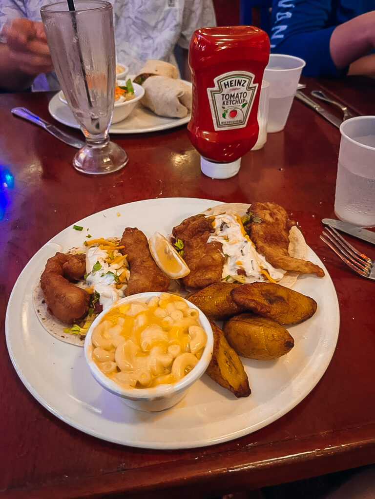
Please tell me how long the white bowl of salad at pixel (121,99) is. Approximately 12.6 cm
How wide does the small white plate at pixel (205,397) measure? Approximately 25.8 cm
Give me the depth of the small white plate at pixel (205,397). Approximately 37.7 cm
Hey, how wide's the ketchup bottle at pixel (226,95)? Approximately 7.4 cm
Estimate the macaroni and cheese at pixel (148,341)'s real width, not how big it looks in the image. Approximately 8.7 cm
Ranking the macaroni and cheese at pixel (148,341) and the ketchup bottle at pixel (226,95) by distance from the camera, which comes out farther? The ketchup bottle
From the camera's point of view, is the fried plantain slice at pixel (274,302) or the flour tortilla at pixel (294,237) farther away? The flour tortilla
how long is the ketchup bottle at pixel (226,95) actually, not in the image Approximately 17.4 cm
